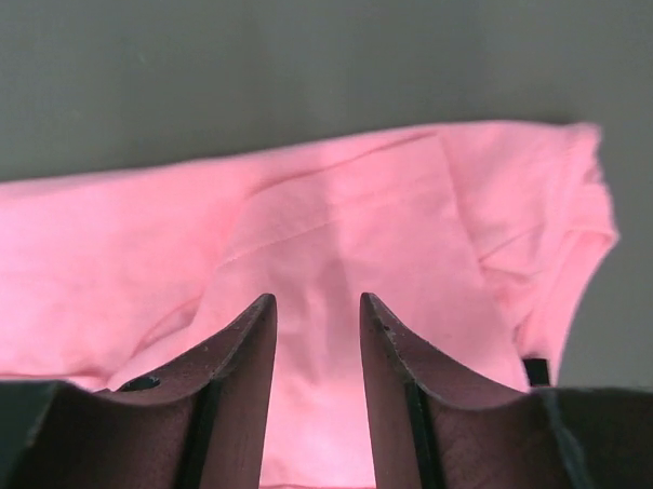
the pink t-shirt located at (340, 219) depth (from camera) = 0.18 meters
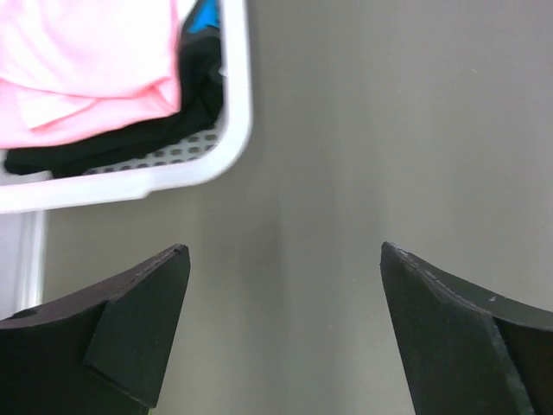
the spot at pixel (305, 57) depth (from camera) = 0.30 meters
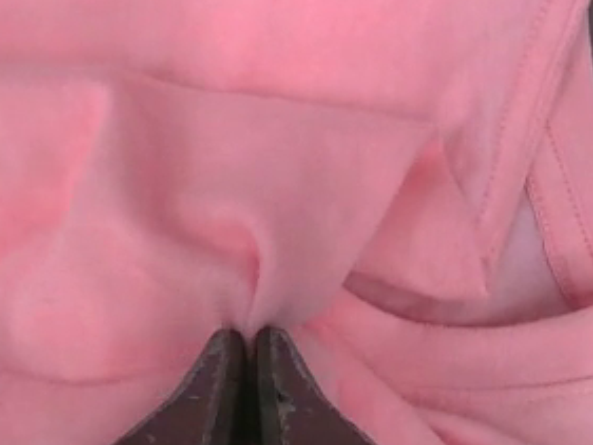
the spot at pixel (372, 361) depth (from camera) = 0.18 meters
